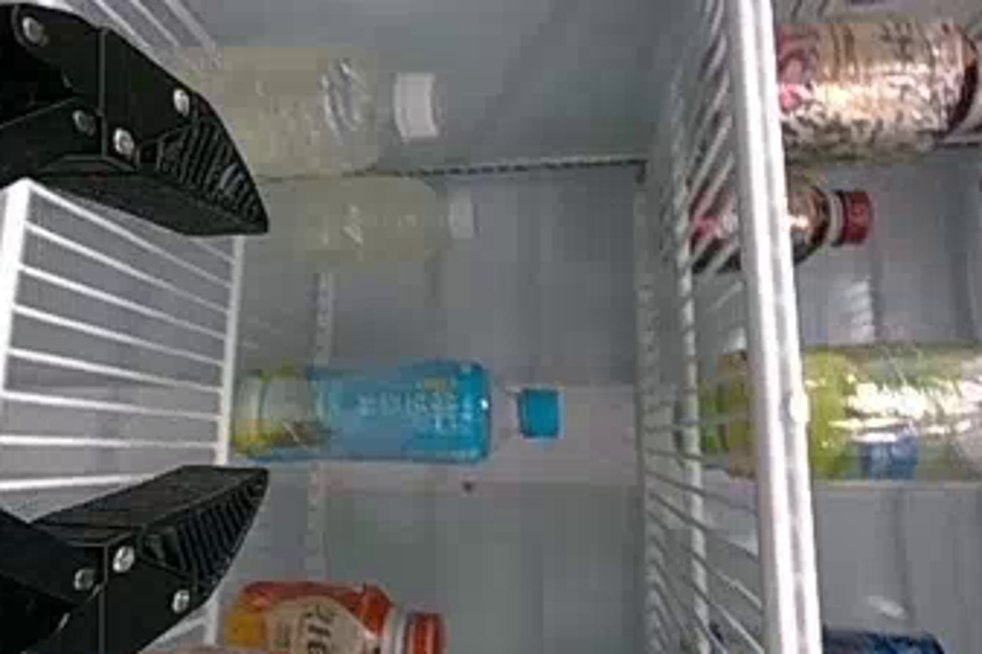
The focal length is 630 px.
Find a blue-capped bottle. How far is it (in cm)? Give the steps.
Position in the image: (422, 414)
Endpoints: (236, 412), (559, 412)
Apparent span = 559 − 236 = 323 px
True span ≈ 20.3 cm
Distance = focal length × true span ÷ apparent span = 630 × 20.3 ÷ 323 = 39.6 cm
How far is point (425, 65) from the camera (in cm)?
41.6
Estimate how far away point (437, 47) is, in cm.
39.8
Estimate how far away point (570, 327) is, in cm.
55.3
